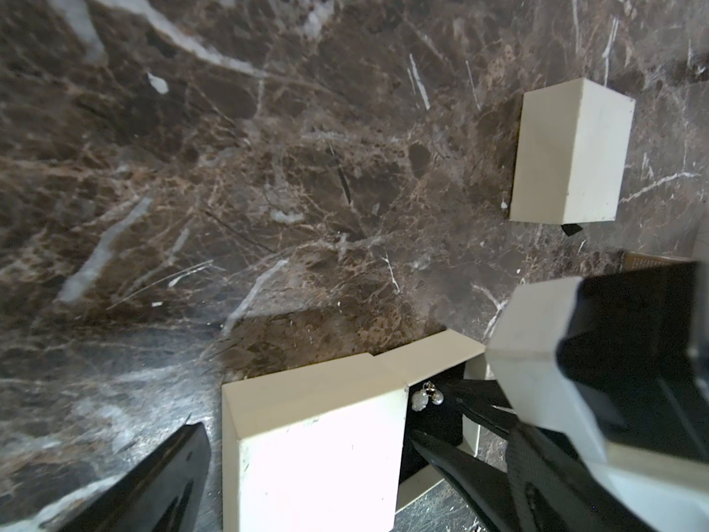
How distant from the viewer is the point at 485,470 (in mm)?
132

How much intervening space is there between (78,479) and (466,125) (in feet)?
0.787

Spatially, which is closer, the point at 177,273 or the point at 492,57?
the point at 177,273

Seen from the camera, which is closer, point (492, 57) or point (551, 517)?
point (551, 517)

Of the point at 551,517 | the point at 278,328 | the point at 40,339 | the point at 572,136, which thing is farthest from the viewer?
the point at 572,136

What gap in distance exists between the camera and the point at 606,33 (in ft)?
0.804

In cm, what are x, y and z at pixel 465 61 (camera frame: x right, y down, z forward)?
(6.2, -10.8, 17.4)

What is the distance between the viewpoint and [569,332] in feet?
0.241

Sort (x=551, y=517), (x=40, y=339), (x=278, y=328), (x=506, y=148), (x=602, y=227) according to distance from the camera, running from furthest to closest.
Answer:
(x=602, y=227), (x=506, y=148), (x=278, y=328), (x=40, y=339), (x=551, y=517)

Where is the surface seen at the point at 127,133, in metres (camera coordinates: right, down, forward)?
(-0.076, -0.041, 0.103)

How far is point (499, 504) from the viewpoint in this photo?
0.388 feet

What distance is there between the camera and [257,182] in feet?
0.419

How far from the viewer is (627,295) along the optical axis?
71mm

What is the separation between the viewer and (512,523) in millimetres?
111

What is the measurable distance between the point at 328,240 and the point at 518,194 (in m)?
0.146

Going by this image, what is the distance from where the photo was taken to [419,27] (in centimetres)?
15.4

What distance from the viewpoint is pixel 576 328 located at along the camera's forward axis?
2.89 inches

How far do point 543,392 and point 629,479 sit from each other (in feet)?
0.084

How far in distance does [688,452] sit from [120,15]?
0.600ft

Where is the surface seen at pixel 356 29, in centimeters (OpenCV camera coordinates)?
(0.1, -9.8, 13.7)

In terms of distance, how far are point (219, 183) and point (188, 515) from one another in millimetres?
101
